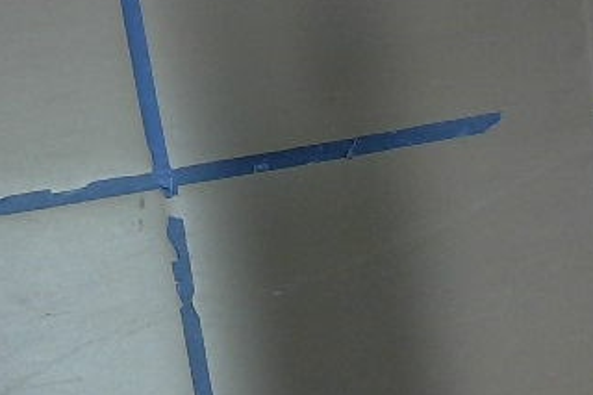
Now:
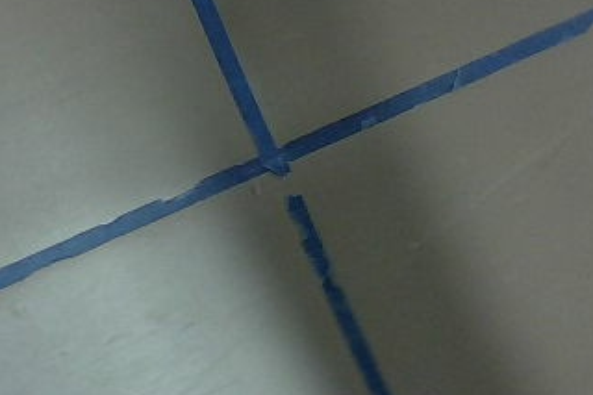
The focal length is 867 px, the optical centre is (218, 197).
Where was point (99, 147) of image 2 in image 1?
[3, 127]
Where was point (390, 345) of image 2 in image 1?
[233, 383]
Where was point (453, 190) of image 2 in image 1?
[325, 250]
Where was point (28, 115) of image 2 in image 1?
out of view
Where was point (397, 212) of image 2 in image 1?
[268, 258]
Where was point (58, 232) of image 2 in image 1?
out of view
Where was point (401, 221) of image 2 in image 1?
[270, 268]
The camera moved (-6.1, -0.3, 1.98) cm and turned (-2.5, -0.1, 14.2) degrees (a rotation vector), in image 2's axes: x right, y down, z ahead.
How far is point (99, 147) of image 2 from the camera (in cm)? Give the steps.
Match in image 1: (3, 127)
Lens distortion: small
Corrected for the turn = (3, 127) rotated by (2.5, 0.1, -14.2) degrees = (-11, 144)
Parallax in x = -11 - 99 = -110 px
Pixels from centre = -11 - 218 = -229 px
Depth = (focal length * move right - pixels from centre * move ahead) / parallax = (867 * (-6.1) - (-229) * 1.98) / (-110) = (-5288.7 - (-453.42)) / (-110) = -4835.28 / (-110) = 44.0 cm
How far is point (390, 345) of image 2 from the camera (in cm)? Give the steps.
Match in image 1: (233, 383)
Lens distortion: small
Corrected for the turn = (233, 383) rotated by (2.5, 0.1, -14.2) degrees = (275, 335)
Parallax in x = 275 - 390 = -115 px
Pixels from centre = 275 - 218 = 57 px
Depth = (focal length * move right - pixels from centre * move ahead) / parallax = (867 * (-6.1) - 57 * 1.98) / (-115) = (-5288.7 - 112.86) / (-115) = -5401.56 / (-115) = 47.0 cm
